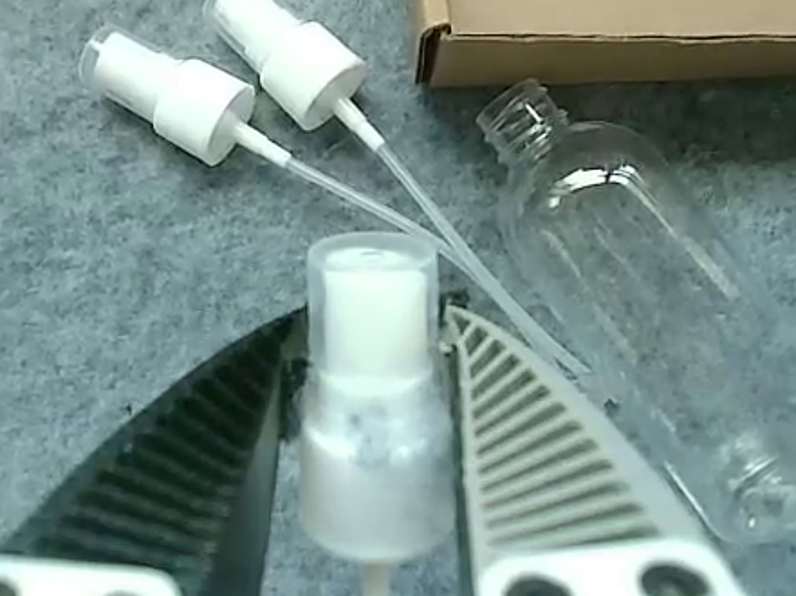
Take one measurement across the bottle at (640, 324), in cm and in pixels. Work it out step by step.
Real span ≈ 4.6 cm
Opposite edges: (591, 366), (729, 251)
Apparent span = sqrt((729 - 591)^2 + (366 - 251)^2) = 180 px
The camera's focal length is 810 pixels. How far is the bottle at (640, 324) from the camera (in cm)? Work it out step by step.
Depth = focal length * real span / apparent span = 810 * 4.6 / 180 = 20.7 cm
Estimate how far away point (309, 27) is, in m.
0.204
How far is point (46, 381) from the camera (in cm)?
21.4
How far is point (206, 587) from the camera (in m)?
0.081
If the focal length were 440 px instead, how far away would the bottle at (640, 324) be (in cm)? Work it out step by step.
Depth = focal length * real span / apparent span = 440 * 4.6 / 180 = 11.2 cm
